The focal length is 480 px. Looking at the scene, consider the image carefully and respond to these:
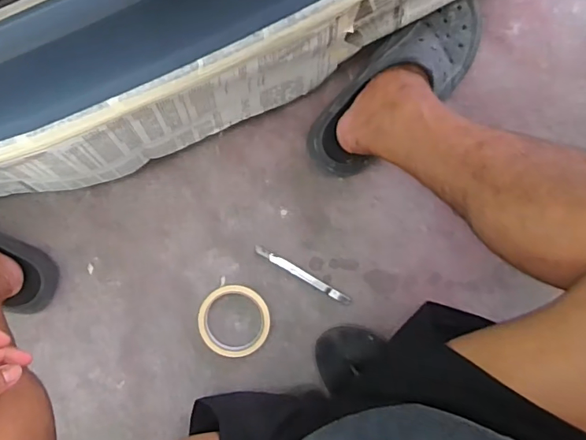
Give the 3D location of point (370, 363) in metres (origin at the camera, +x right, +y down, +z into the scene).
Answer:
(0.098, 0.186, 0.644)

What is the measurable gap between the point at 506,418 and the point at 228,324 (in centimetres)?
34.2

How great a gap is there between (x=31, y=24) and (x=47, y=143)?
19.2 cm

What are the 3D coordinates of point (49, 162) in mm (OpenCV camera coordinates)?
(-275, -65, 515)

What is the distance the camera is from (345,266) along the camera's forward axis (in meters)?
0.688

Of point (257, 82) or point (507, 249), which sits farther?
point (257, 82)

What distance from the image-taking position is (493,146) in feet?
1.723

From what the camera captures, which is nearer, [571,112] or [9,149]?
[9,149]

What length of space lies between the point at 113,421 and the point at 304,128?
1.612ft

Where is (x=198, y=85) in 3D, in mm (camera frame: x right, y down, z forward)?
(-101, -141, 502)

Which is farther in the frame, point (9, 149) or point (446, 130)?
point (446, 130)

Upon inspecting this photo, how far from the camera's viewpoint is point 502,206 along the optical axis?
493 millimetres

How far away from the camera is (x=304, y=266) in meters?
0.681

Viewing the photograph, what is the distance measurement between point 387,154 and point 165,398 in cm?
44.1

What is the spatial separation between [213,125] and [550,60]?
1.594 ft

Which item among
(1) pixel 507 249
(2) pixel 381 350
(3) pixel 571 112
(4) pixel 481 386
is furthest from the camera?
(3) pixel 571 112

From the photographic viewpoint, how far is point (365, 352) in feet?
2.154

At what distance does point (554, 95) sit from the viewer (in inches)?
29.11

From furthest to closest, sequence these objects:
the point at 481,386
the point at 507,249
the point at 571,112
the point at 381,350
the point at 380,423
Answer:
the point at 571,112 → the point at 381,350 → the point at 481,386 → the point at 507,249 → the point at 380,423

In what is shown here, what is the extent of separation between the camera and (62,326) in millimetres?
642

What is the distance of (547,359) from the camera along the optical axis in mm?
442

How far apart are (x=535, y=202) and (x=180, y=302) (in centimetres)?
43.5

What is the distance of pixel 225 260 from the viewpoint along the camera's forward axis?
66.9 centimetres
